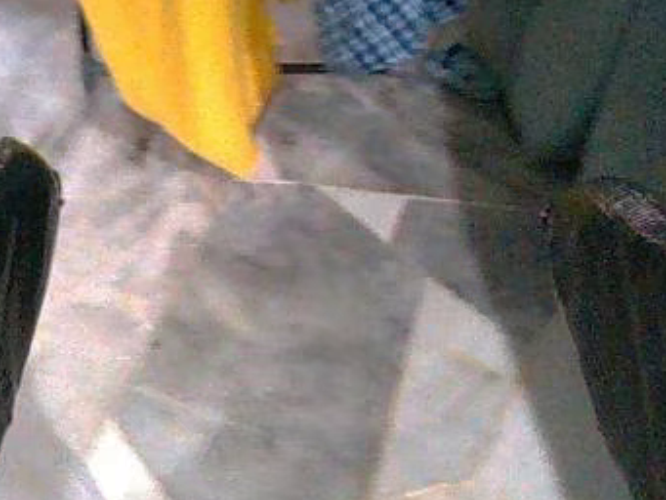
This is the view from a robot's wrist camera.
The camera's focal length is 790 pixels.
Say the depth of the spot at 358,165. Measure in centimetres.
Looks like 109.1 centimetres.

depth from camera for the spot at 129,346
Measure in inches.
The depth is 34.9 inches.

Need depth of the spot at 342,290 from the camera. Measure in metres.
0.962 metres, roughly.

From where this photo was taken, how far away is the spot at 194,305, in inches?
About 36.5 inches from the camera.

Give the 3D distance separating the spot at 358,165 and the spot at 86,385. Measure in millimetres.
Close to 465 millimetres.

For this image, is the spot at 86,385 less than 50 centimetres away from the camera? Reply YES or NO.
NO.

